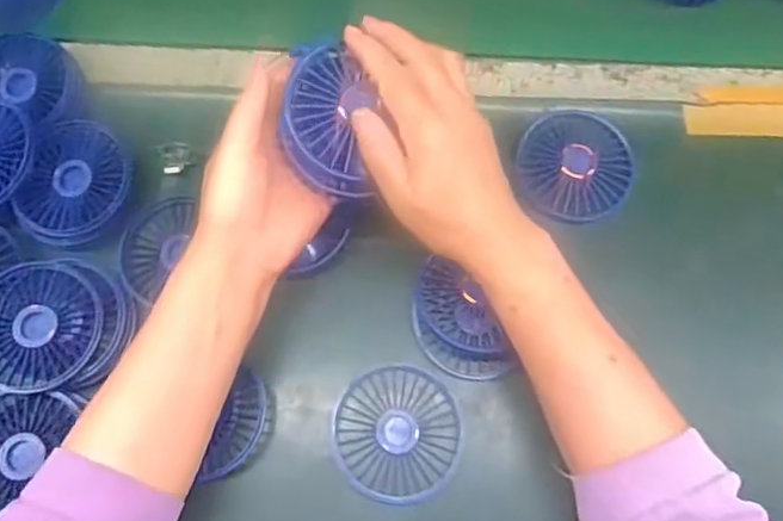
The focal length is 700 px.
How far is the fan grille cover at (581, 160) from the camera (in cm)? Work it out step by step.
Edges: (513, 167), (635, 167)
Actual span ≈ 9.3 cm
Span in pixels = 635 − 513 = 122 px
Depth = focal length × actual span / span in pixels = 700 × 9.3 / 122 = 53.4 cm
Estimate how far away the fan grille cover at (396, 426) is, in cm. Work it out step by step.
Edges: (398, 364), (397, 505)
Actual span ≈ 9.8 cm
Span in pixels = √((398 − 397)² + (505 − 364)²) = 141 px
Depth = focal length × actual span / span in pixels = 700 × 9.8 / 141 = 48.7 cm
